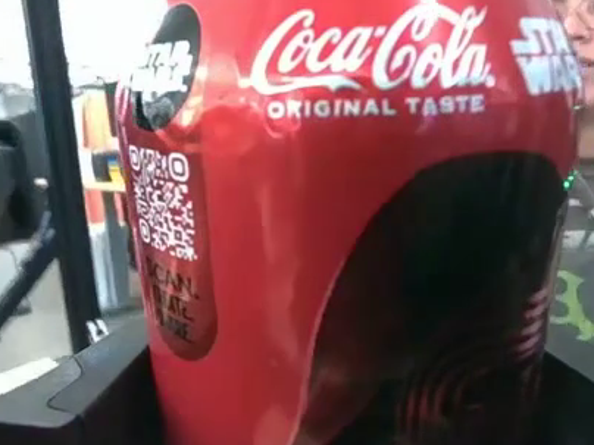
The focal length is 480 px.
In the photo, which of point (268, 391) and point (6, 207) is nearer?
point (268, 391)

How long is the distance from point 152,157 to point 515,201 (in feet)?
0.161

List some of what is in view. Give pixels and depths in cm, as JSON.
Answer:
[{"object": "can", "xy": [352, 219], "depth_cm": 6.1}]

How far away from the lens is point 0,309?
0.545 metres

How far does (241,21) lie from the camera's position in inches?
2.40

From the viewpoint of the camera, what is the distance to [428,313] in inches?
2.59

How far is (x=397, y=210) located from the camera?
6.1 cm

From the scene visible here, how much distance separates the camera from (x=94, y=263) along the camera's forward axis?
0.616 metres

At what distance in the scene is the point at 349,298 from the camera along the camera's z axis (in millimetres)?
64

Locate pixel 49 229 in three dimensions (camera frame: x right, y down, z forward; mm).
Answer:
(-308, 9, 584)

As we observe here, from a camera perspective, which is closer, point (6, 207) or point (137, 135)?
point (137, 135)

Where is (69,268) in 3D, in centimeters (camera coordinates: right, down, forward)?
(-28.9, 5.8, 59.8)

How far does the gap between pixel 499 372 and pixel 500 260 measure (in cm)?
1.9

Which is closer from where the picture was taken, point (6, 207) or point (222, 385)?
point (222, 385)

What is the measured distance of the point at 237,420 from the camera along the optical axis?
0.237ft

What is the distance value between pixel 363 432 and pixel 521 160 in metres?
0.045

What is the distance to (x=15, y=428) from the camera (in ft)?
0.195

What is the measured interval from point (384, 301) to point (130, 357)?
0.050 meters
